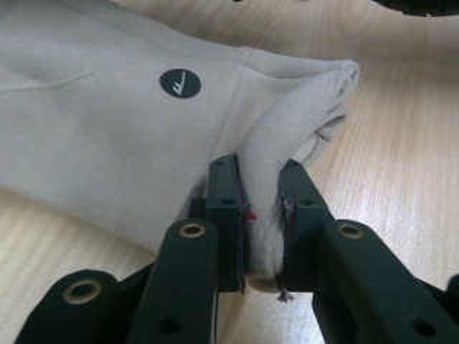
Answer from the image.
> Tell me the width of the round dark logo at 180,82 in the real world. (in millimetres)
Around 19 millimetres across.
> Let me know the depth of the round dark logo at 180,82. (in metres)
That's 0.153 metres.
